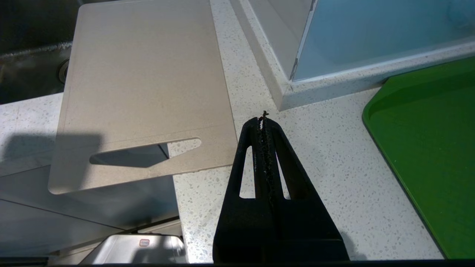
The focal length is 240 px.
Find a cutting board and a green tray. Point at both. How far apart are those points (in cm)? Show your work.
Cutting board: at (146, 98), depth ~ 36.3 cm
Green tray: at (419, 111), depth ~ 36.9 cm
Difference in the image plane ~ 42.4 cm
Depth difference = 36.9 - 36.3 = 0.6 cm
Total distance = sqrt(difference in the image plane**2 + depth difference**2) = sqrt(42.4**2 + 0.6**2) = 42.4 cm
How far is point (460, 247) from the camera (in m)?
0.281
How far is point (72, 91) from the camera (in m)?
0.365
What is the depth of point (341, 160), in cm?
33.0
